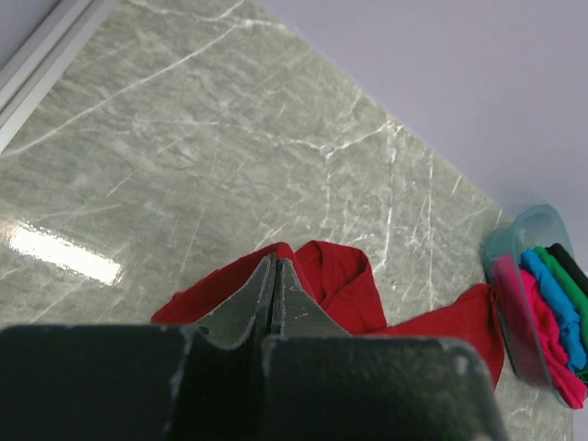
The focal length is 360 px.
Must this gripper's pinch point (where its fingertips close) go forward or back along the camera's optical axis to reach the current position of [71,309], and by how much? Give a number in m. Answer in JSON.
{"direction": "forward", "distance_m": 0.175}

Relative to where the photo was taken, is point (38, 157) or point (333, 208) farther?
point (333, 208)

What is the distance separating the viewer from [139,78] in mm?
400

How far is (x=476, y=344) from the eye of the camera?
0.63 meters

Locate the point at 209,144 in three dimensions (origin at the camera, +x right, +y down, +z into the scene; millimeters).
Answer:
(-100, -94, 431)

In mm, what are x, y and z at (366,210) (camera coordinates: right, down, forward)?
(113, -18, 553)

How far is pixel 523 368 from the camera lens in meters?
0.66

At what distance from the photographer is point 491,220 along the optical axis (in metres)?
0.75

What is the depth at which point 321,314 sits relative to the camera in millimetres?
87

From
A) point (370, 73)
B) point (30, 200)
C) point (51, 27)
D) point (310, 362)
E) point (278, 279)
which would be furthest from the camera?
point (370, 73)

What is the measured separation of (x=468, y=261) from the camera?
2.214ft

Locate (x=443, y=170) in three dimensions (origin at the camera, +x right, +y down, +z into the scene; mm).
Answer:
(289, -101, 688)

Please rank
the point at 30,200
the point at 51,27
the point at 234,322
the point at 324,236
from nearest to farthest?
the point at 234,322
the point at 30,200
the point at 51,27
the point at 324,236

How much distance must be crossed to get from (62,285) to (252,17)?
0.42 metres

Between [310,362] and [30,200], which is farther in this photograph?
[30,200]

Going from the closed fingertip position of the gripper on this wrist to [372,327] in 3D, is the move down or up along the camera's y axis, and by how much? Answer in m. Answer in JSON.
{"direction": "down", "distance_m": 0.130}

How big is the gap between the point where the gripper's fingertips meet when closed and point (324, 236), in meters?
0.35

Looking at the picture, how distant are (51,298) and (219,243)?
16.8cm

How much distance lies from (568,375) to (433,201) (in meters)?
0.36

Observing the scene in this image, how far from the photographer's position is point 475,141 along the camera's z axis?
64.1 centimetres

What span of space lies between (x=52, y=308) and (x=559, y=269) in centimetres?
76.6

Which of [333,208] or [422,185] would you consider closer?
[333,208]

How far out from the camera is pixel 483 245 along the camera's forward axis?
0.71 metres

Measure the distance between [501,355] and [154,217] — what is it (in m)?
0.66

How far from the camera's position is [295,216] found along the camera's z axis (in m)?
0.48

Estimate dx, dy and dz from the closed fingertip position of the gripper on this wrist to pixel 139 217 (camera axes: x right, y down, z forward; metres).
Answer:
(-0.153, -0.023, 0.223)

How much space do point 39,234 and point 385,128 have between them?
519 millimetres
